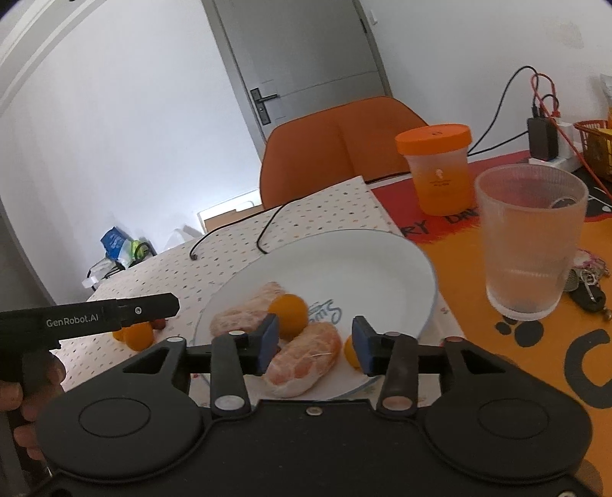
the spot at pixel column 501, row 215 distance from lens: 0.139 metres
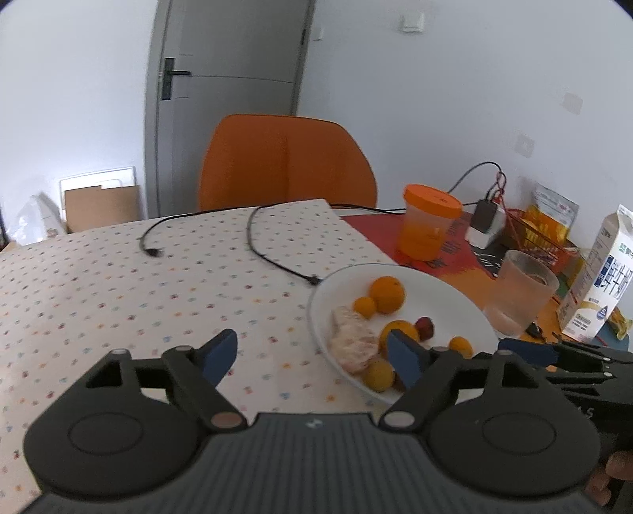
the spot at pixel column 379, row 222 distance from lens: 0.566 metres
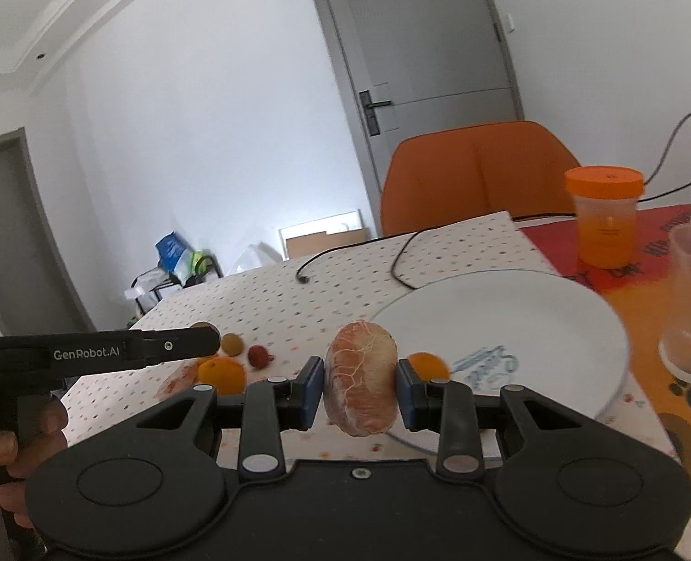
the spot at pixel column 404, row 33 distance from lens: 1.303 metres
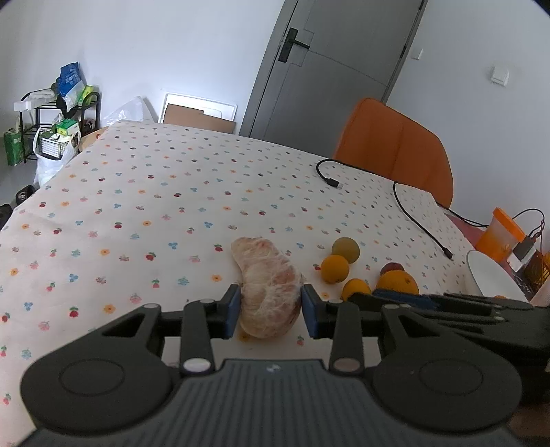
the spot at pixel column 147, row 226 distance from lens: 0.192 metres
